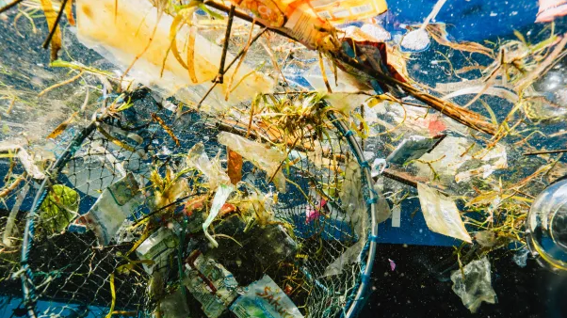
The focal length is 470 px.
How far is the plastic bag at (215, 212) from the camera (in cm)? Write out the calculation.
Edge pixels: (231, 183), (211, 247)
Actual size ≈ 7.1 cm
Apparent size = sqrt((231 - 211)^2 + (247 - 183)^2) = 67 px
Depth = focal length * actual size / apparent size = 470 * 7.1 / 67 = 49.8 cm
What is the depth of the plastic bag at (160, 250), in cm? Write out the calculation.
Edge pixels: (141, 262), (177, 236)
Actual size ≈ 5.6 cm
Apparent size = sqrt((177 - 141)^2 + (262 - 236)^2) = 44 px
Depth = focal length * actual size / apparent size = 470 * 5.6 / 44 = 59.8 cm
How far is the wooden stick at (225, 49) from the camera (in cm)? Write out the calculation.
Edge pixels: (233, 5), (218, 83)
Actual size ≈ 6.8 cm
Apparent size = sqrt((233 - 218)^2 + (83 - 5)^2) = 79 px
Depth = focal length * actual size / apparent size = 470 * 6.8 / 79 = 40.5 cm
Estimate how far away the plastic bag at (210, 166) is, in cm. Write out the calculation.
Edge pixels: (191, 148), (229, 184)
Actual size ≈ 6.5 cm
Apparent size = sqrt((229 - 191)^2 + (184 - 148)^2) = 52 px
Depth = focal length * actual size / apparent size = 470 * 6.5 / 52 = 58.8 cm
